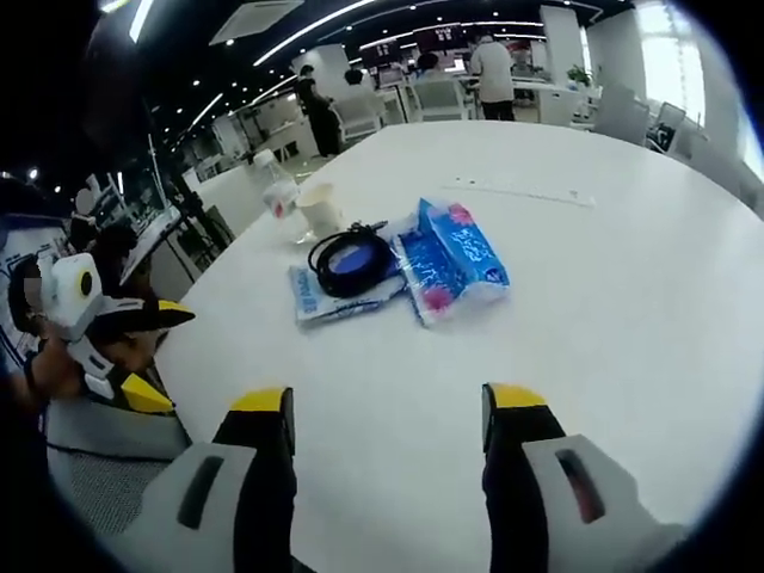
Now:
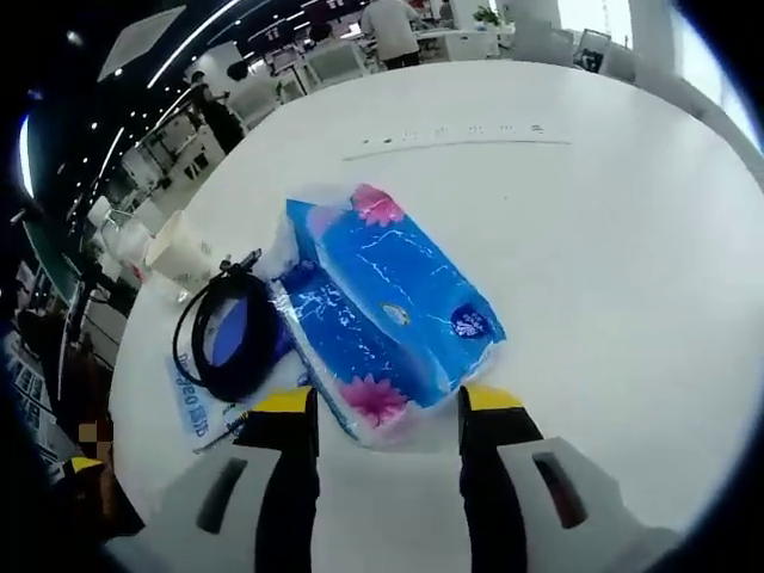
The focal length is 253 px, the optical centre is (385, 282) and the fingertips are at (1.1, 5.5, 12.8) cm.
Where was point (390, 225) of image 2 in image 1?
[466, 226]
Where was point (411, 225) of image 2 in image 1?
[477, 230]
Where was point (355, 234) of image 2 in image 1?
[449, 225]
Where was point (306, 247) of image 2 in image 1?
[423, 225]
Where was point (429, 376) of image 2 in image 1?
[469, 290]
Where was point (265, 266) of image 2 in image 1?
[388, 232]
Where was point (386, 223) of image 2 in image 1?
[464, 225]
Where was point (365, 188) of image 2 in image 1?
[457, 205]
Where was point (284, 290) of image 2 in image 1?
[401, 244]
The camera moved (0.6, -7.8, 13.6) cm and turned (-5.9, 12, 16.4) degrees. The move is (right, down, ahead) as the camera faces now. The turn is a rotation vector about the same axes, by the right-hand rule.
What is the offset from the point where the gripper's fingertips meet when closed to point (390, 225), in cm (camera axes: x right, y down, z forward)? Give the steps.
Same point in image 1: (466, 226)
Lens distortion: too large to triangulate
Depth ≈ 14.1 cm
Right of the camera = (x - centre x) × depth / focal length = (390 - 385) × 14.1 / 253 = 0.3 cm
Down from the camera = (y - centre y) × depth / focal length = (225 - 282) × 14.1 / 253 = -3.2 cm
Offset = (right, down, depth) - fingertips = (0.3, -3.2, 14.1) - (1.1, 5.5, 12.8) = (-0.8, -8.7, 1.3) cm
Would the fingertips close on that exact spot? no
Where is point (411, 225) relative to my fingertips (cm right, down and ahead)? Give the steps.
Same point in image 1: (477, 230)
Lens distortion: too large to triangulate
Depth ≈ 14.4 cm
Right of the camera ≈ 1.5 cm
Down from the camera ≈ -3.4 cm
Offset = (right, down, depth) - fingertips = (1.5, -3.4, 14.4) - (1.1, 5.5, 12.8) = (0.4, -8.9, 1.6) cm
Would the fingertips close on that exact spot? no
